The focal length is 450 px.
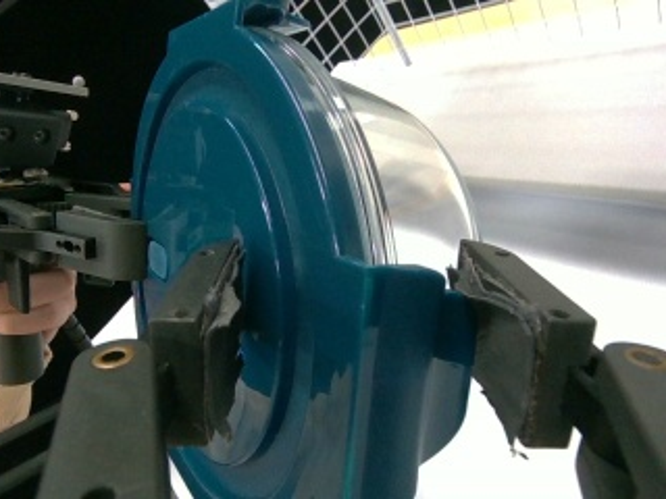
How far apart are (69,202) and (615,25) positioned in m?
0.393

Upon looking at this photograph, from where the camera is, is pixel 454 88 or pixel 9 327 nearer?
pixel 9 327

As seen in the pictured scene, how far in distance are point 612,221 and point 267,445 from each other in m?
0.244

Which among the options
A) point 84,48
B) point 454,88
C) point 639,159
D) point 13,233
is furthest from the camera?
point 84,48

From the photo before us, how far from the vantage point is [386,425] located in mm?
73

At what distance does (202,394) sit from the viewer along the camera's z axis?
67 mm

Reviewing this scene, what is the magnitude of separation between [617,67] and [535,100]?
52 mm

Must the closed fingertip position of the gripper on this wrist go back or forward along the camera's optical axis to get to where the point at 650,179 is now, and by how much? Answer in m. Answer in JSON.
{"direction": "forward", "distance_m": 0.136}

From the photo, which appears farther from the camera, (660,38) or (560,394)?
(660,38)

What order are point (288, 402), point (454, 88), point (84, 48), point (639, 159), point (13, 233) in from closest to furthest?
point (288, 402), point (13, 233), point (639, 159), point (454, 88), point (84, 48)

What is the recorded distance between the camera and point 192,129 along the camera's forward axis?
135mm

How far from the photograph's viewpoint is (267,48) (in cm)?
9.2

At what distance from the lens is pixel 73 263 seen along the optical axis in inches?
6.98

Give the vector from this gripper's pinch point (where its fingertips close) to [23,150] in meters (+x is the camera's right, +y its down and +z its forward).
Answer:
(-0.162, -0.057, 0.111)

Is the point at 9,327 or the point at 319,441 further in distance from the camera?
the point at 9,327

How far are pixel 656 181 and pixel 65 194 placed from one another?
31.1 cm

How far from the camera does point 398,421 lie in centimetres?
7.4

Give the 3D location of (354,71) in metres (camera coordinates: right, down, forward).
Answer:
(0.027, -0.222, 0.566)

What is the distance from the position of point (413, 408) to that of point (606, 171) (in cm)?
25.1

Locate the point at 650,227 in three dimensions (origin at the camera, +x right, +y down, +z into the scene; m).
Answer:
(0.168, -0.012, 0.247)

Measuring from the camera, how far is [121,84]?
43.59 inches

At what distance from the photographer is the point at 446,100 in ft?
1.333

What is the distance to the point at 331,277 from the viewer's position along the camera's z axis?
0.076m

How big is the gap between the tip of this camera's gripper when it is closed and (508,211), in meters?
0.227

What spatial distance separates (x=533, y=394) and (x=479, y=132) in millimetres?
316

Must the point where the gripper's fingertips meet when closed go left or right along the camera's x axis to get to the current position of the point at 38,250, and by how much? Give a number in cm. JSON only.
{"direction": "left", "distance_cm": 12.4}

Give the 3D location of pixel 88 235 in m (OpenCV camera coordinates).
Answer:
(-0.096, -0.005, 0.172)
